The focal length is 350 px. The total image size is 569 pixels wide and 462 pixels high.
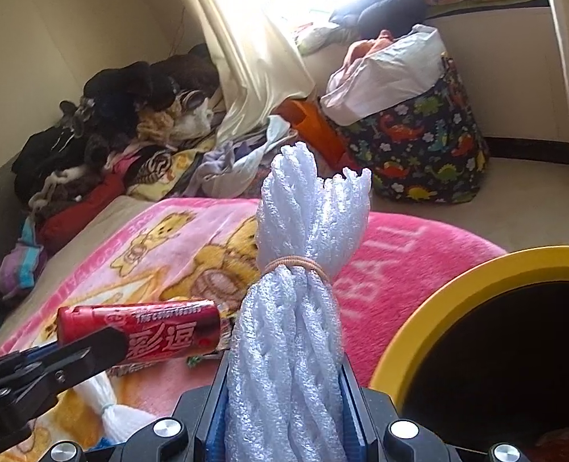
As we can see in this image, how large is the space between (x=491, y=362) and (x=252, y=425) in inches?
9.47

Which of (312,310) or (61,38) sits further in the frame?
(61,38)

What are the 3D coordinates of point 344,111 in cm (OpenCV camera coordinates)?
(19.8, -40.8, 112.2)

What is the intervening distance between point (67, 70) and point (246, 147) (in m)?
1.738

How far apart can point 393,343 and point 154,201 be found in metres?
1.632

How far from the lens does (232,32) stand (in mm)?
1568

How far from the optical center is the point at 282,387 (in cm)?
8.9

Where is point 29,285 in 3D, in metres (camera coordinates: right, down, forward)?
(-0.960, 0.169, 1.044)

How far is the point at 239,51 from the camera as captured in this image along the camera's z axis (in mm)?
1620

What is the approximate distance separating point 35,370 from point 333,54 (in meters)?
1.781

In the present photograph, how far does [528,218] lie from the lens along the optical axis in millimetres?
954

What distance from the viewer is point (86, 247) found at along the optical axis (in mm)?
1113

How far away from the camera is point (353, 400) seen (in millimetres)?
85

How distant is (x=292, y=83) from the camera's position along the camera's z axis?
1709 mm

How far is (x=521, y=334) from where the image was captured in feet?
0.743

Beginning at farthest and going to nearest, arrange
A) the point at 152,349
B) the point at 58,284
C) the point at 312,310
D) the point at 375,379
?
1. the point at 58,284
2. the point at 375,379
3. the point at 152,349
4. the point at 312,310

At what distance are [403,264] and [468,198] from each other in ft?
3.367

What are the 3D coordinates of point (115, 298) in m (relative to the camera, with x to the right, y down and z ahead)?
(-0.299, 0.112, 0.557)

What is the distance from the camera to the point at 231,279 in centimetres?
43.0

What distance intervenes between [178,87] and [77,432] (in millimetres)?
1768

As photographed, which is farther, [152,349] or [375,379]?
[375,379]

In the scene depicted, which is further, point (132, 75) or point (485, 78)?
point (132, 75)

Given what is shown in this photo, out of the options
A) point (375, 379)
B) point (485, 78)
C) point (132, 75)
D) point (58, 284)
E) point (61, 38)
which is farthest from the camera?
point (61, 38)
